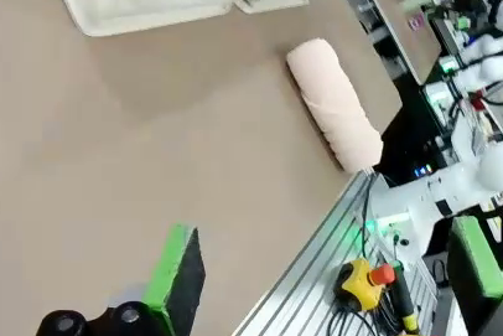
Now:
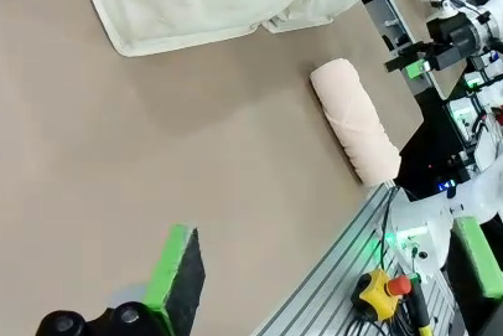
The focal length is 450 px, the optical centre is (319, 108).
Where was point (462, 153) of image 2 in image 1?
[438, 138]
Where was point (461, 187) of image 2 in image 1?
[442, 174]
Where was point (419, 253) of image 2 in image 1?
[400, 240]
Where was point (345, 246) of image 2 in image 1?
[325, 234]
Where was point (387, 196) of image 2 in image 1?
[366, 183]
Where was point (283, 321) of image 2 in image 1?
[264, 316]
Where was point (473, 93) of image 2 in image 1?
[449, 78]
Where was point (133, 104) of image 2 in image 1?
[98, 88]
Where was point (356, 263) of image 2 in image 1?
[337, 252]
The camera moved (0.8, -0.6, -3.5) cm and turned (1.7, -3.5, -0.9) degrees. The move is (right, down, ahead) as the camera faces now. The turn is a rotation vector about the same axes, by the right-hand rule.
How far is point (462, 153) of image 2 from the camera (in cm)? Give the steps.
In image 1: (438, 138)
Lens distortion: too large to triangulate
Estimated depth: about 207.9 cm
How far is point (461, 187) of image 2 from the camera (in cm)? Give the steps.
In image 1: (442, 174)
Lens distortion: too large to triangulate
Estimated depth: about 102.6 cm
